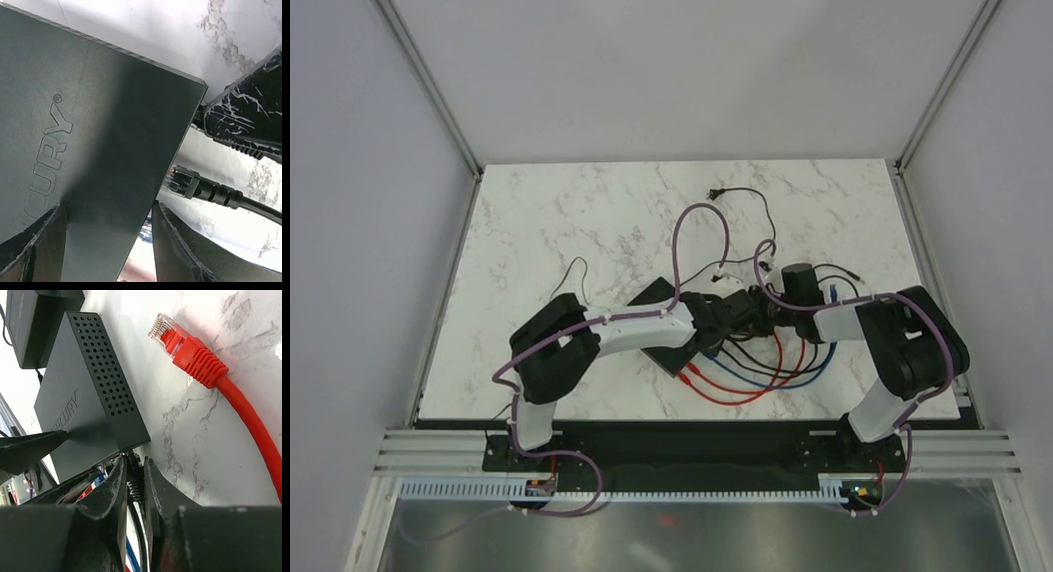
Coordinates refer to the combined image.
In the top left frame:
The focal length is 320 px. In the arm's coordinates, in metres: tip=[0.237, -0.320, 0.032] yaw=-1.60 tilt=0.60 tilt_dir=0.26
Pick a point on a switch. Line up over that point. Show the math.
Switch: at (7, 121)
Spot straight below the gripper: (107, 212)
Offset right in the picture ~ -0.043 m
Offset up in the picture ~ 0.042 m
Picture right, in the arm's axes = (cos(yaw), sin(yaw)) = (cos(-1.60), sin(-1.60)) = (-0.029, -1.000)
Picture up, in the arm's axes = (-sin(yaw), cos(yaw)) = (1.000, -0.029)
Move = offset right * picture right + offset up * picture up = -0.043 * (-0.029, -1.000) + 0.042 * (1.000, -0.029) = (0.043, 0.042) m
Target = tip + move = (0.237, -0.320) + (0.043, 0.042) = (0.280, -0.278) m
Distance to move = sqrt(0.043**2 + 0.042**2) = 0.060 m
Lined up already (within 0.02 m)? 0.060 >= 0.02, so no
